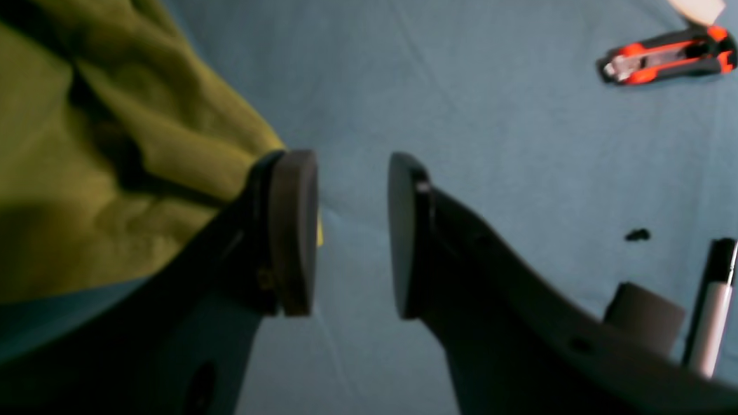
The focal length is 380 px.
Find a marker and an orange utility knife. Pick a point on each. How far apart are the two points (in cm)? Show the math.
Marker: pixel (713, 305), depth ≈ 30.0 cm
Orange utility knife: pixel (670, 60), depth ≈ 30.7 cm
Gap in the image plane ≈ 19.9 cm
Depth gap = 30.7 - 30.0 = 0.7 cm
Distance = √(gap in the image plane² + depth gap²) = √(19.9² + 0.7²) = 19.9 cm
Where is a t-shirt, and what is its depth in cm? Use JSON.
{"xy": [5, 157], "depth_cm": 15.4}
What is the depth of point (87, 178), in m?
0.168
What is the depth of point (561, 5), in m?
0.288
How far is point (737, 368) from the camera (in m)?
0.322
